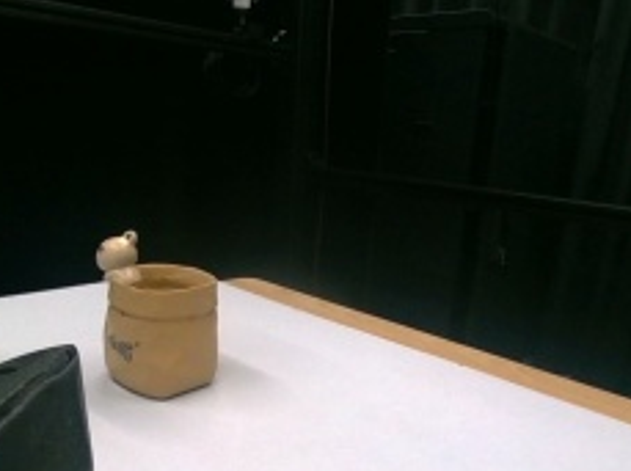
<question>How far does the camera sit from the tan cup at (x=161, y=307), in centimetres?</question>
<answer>roughly 38.6 centimetres</answer>
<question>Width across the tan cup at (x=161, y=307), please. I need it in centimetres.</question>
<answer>roughly 7.4 centimetres</answer>
